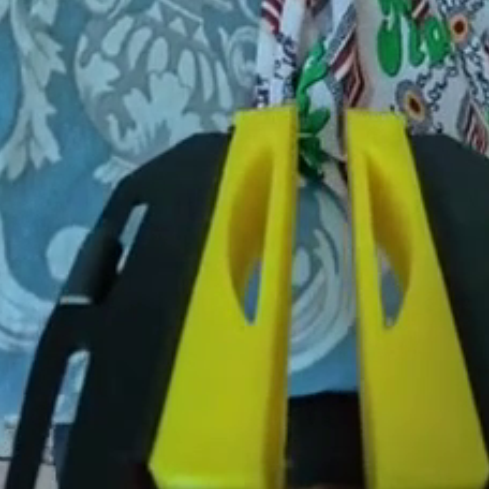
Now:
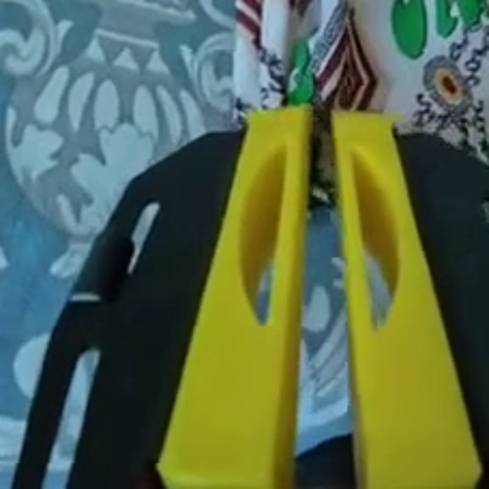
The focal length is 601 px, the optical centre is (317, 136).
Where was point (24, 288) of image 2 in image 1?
[70, 183]
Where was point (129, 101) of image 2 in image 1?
[176, 58]
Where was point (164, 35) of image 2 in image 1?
[208, 15]
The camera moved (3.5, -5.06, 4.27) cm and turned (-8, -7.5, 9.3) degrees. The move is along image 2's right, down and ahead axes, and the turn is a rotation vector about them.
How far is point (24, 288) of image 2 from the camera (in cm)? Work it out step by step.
Same point in image 1: (70, 183)
Lens distortion: too large to triangulate
Depth ≈ 18.1 cm
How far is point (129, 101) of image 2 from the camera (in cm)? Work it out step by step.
Same point in image 1: (176, 58)
Lens distortion: small
Corrected for the turn = (176, 58) rotated by (8, 7.5, -9.3) degrees = (237, -8)
Parallax in y = -8 - 101 = -109 px
Pixels from centre = -8 - 136 = -144 px
Depth = (focal length * move down - pixels from centre * move ahead) / parallax = (601 * (-5.06) - (-144) * 4.27) / (-109) = (-3041.06 - (-614.88)) / (-109) = -2426.18 / (-109) = 22.3 cm
